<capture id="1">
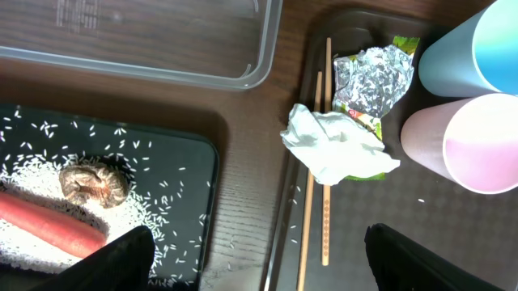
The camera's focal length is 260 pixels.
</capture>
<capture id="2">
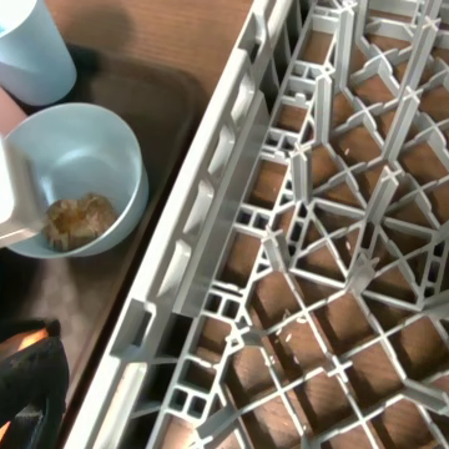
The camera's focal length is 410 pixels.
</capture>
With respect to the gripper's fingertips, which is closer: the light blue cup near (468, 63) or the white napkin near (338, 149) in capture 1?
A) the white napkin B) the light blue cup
A
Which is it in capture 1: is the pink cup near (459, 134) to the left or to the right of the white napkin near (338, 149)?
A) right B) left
A
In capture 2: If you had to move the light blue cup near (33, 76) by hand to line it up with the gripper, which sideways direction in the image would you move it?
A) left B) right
B
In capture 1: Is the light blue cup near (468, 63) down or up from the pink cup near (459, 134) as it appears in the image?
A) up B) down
A
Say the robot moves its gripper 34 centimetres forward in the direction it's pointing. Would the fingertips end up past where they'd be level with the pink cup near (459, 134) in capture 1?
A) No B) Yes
B
